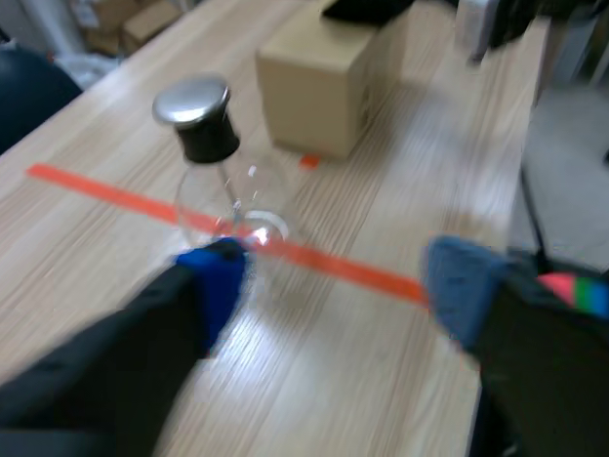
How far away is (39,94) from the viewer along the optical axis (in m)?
0.556

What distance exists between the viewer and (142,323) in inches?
3.21

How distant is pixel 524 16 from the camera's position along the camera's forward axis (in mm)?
267

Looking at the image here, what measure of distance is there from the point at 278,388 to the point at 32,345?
8.28 inches

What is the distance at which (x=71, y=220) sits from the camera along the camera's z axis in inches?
15.70

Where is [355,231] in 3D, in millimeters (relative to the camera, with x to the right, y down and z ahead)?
(47, 3, 349)

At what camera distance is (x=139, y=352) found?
0.081 meters

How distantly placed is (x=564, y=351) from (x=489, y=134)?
1.266 feet

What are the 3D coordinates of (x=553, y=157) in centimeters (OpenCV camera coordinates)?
(94.7, -26.9, 144.4)

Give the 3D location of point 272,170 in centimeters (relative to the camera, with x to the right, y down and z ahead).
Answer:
(-2.4, -4.4, 29.6)

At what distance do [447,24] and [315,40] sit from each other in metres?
0.314

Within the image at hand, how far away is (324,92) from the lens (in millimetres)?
360

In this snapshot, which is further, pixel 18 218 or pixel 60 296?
pixel 18 218

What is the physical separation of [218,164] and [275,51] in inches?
6.39

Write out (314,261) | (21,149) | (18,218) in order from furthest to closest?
(21,149)
(18,218)
(314,261)

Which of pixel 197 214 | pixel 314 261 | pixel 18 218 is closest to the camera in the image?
pixel 197 214

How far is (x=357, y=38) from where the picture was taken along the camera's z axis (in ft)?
1.185

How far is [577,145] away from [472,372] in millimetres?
1585

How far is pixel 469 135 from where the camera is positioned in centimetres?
41.3

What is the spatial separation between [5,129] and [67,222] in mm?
258

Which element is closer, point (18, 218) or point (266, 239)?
point (266, 239)

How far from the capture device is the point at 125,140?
478 mm

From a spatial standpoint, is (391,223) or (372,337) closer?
(372,337)
